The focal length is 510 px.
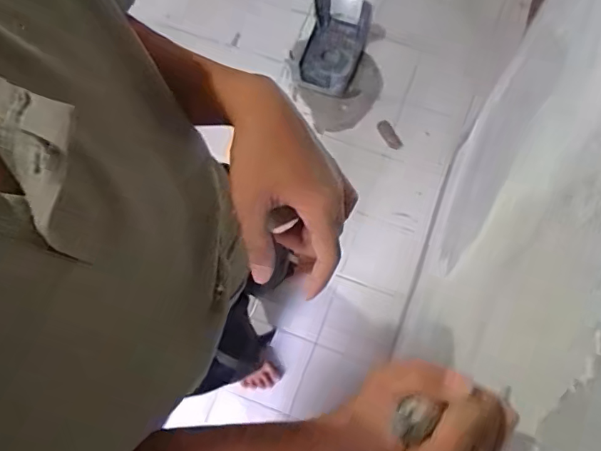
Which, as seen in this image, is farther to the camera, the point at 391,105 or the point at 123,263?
the point at 391,105

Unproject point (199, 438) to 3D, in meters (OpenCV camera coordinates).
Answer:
(-0.077, 0.161, 0.387)

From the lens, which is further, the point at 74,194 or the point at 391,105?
the point at 391,105

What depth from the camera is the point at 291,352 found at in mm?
1446

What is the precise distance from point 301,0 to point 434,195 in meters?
0.994

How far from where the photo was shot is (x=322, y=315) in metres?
1.488

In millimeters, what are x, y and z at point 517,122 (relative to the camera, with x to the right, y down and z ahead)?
(567, -270, 1338)

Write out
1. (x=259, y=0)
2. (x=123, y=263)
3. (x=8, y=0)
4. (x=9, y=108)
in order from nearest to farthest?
(x=9, y=108)
(x=8, y=0)
(x=123, y=263)
(x=259, y=0)

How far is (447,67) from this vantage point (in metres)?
1.585

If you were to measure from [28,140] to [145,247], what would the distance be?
0.153 metres

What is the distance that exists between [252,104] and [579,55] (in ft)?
3.656

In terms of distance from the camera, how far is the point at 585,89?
1.183m

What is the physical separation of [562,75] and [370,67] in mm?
647

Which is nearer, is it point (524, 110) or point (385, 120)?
point (524, 110)

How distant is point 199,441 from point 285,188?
0.657 ft

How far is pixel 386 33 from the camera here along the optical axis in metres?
1.722

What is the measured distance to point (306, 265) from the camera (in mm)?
1457

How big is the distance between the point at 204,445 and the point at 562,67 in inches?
48.10

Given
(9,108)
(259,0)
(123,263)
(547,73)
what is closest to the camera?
(9,108)

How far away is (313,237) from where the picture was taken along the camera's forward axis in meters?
0.376

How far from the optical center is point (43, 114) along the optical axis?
21.1 centimetres

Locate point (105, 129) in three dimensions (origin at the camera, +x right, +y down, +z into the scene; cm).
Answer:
(-11.4, -5.6, 29.9)

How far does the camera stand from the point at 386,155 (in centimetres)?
159.3
